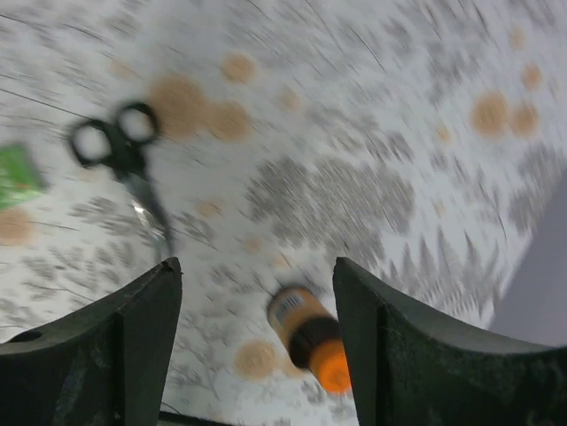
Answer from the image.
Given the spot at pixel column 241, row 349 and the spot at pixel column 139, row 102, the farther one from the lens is the spot at pixel column 241, row 349.
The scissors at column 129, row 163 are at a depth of 27 cm.
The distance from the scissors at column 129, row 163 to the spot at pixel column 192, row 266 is 9 cm.
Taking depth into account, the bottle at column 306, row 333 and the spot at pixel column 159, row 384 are 16 cm apart.
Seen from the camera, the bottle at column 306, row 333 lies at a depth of 26 cm.
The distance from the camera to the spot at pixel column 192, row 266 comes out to 30 cm.
